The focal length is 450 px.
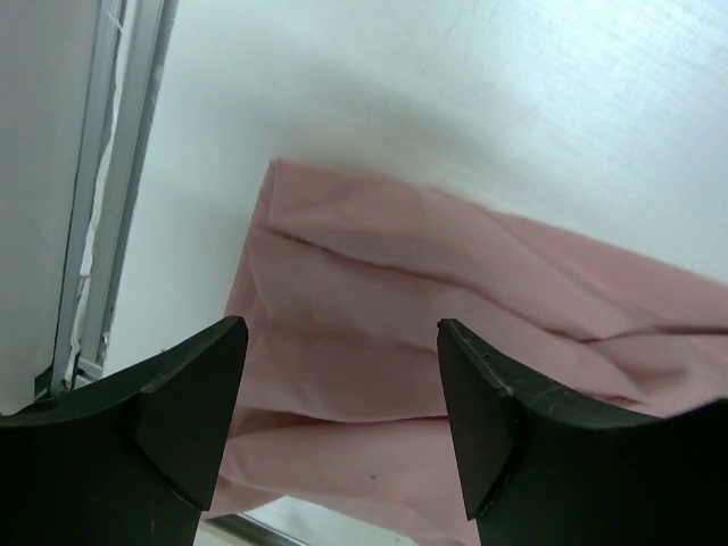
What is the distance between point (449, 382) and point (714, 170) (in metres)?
0.127

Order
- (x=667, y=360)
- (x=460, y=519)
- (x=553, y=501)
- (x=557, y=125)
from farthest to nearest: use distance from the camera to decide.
(x=460, y=519) → (x=667, y=360) → (x=557, y=125) → (x=553, y=501)

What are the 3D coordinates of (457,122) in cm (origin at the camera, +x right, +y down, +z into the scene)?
(3.9, -5.9, 17.0)

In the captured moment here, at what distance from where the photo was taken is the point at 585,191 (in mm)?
172

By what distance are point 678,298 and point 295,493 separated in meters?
0.189

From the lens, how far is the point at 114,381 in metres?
0.090

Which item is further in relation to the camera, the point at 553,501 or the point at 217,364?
the point at 217,364

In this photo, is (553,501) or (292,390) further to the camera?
(292,390)

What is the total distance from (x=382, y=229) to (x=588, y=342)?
0.101 meters

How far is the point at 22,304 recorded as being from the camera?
0.281 metres

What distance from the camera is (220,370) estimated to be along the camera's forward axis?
0.409 ft

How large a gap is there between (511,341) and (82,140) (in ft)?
0.815

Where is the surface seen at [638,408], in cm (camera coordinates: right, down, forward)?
(12.1, 5.6, 18.8)

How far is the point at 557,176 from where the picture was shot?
171mm

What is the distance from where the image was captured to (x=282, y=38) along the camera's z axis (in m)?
0.170

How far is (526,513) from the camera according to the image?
0.236 feet

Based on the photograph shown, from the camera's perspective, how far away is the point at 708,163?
15.9cm

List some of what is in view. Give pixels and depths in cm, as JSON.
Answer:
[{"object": "folded pink cloth", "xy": [455, 284], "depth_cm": 19.1}]
